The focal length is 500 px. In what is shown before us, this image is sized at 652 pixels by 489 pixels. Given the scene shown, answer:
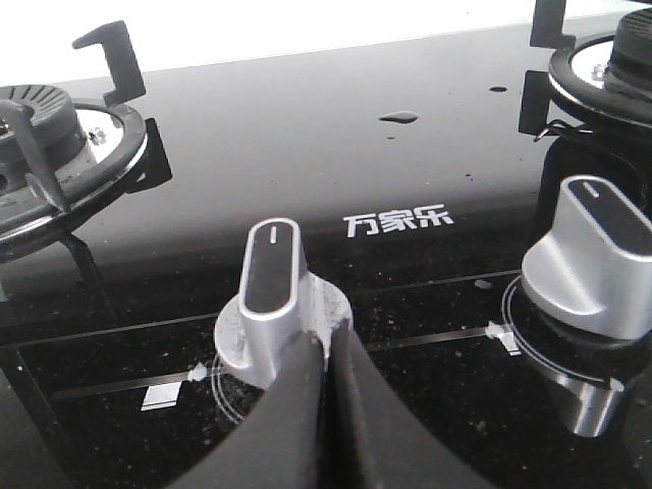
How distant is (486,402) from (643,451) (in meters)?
0.040

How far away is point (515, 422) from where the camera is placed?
14.1 cm

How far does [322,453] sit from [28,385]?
4.62 inches

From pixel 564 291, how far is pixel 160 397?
128 millimetres

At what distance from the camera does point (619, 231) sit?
139 mm

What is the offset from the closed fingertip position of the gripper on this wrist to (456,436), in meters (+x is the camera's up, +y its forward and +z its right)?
(-0.025, 0.023, 0.036)

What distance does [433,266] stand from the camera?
19.8 centimetres

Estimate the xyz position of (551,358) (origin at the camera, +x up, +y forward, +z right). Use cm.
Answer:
(-4.1, 15.7, 7.0)

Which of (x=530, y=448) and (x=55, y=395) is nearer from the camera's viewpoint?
(x=530, y=448)

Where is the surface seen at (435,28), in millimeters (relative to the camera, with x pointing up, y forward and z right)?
(203, 522, 113)

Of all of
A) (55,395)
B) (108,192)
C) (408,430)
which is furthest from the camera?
(108,192)

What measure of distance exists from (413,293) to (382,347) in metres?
0.028

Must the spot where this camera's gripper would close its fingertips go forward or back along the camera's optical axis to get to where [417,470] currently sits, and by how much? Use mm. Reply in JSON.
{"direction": "back", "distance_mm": 51}

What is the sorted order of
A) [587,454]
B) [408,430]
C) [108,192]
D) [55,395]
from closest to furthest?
[408,430] < [587,454] < [55,395] < [108,192]

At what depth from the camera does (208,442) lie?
0.144 m

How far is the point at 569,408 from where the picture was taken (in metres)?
0.143

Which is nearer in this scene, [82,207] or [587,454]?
[587,454]

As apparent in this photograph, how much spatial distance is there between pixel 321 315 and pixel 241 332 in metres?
0.025

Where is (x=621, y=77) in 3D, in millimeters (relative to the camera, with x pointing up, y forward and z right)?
(87, 301, 175)

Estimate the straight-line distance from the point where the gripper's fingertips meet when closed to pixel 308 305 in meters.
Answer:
0.033

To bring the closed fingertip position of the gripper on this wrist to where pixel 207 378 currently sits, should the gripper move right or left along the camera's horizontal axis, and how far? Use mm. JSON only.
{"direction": "left", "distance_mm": 38}

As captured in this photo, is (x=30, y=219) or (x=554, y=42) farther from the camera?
(x=554, y=42)

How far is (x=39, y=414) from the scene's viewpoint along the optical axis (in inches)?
6.20

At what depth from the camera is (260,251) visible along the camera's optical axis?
0.148 metres

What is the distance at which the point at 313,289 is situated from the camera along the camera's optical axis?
158mm

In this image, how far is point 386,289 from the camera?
189mm

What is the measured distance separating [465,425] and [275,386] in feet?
0.257
